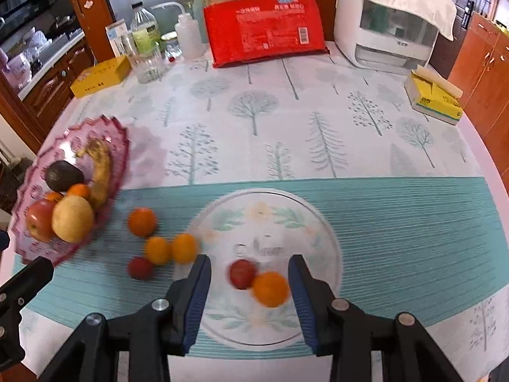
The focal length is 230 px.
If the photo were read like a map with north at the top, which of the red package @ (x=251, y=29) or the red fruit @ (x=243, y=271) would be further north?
The red package.

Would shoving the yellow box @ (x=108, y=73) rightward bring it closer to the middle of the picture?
Yes.

